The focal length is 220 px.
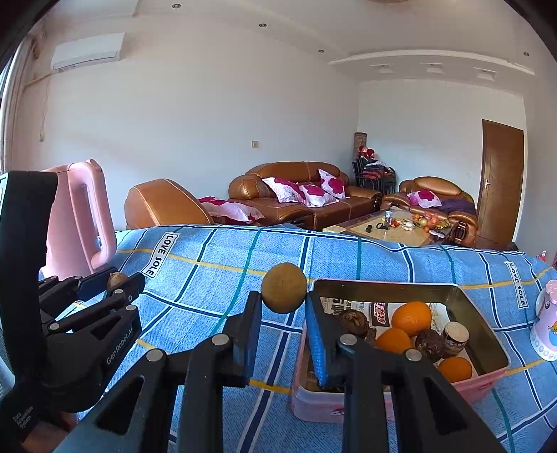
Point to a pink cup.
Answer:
(550, 322)

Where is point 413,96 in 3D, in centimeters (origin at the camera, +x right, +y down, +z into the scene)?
(257.2, -256.8, 307.8)

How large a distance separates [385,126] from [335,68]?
1.51 m

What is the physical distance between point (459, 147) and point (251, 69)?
3.62 meters

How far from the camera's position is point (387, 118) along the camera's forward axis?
11.804 ft

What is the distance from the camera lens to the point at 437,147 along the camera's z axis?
3030 mm

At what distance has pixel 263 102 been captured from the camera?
258.9 cm

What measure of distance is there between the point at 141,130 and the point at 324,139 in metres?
2.84

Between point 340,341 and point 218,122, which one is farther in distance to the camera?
point 218,122

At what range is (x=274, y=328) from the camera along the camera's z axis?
22.8 centimetres

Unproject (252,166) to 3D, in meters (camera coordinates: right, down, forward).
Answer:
(-0.328, -0.764, 2.727)

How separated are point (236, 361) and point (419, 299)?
263 millimetres

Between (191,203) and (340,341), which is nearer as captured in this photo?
(340,341)

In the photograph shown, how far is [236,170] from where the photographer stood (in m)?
2.58

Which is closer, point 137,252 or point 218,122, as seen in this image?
point 137,252

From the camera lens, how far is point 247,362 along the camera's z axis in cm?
6.8

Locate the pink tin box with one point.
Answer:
[489,378]

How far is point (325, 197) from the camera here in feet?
8.38

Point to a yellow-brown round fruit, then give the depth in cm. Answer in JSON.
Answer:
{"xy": [284, 287], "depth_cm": 11.3}

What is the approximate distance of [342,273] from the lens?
0.937ft
